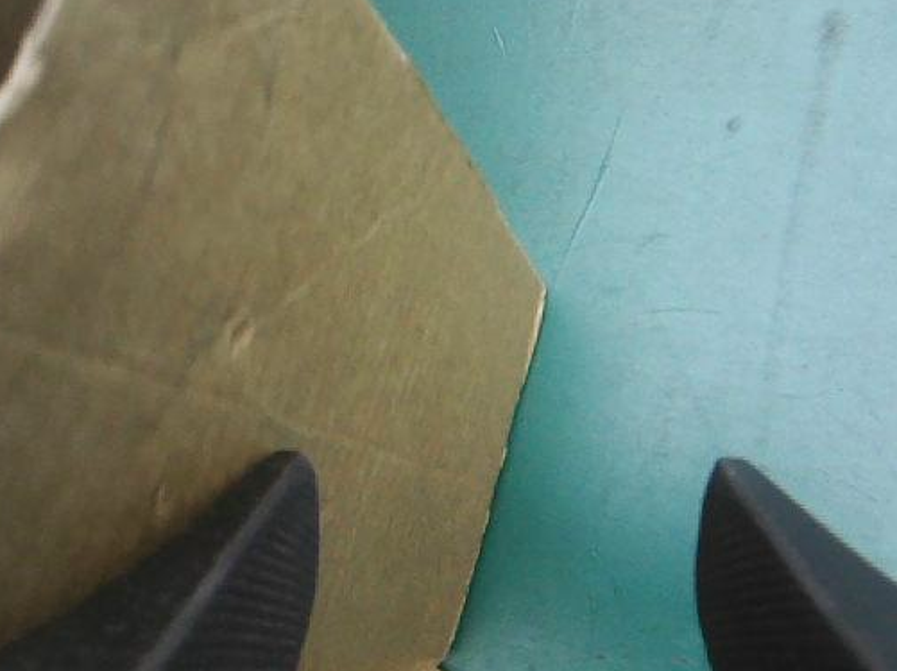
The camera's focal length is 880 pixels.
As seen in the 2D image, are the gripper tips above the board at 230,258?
No.
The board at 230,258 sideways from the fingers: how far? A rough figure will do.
3 centimetres to the left.
